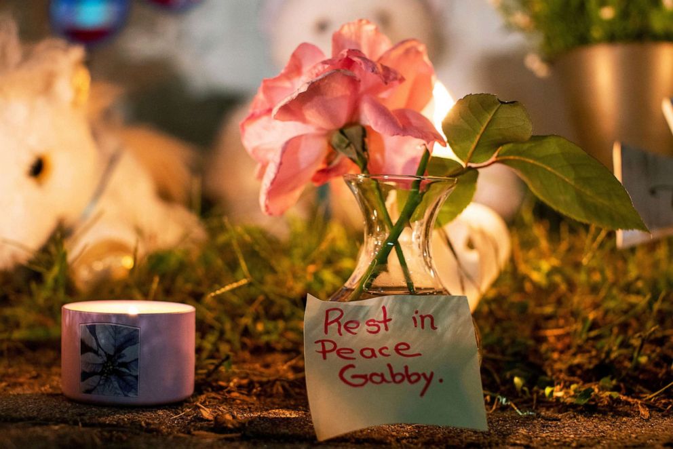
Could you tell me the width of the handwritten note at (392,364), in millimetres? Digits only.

74

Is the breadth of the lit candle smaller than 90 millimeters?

yep

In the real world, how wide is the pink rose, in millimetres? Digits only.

95

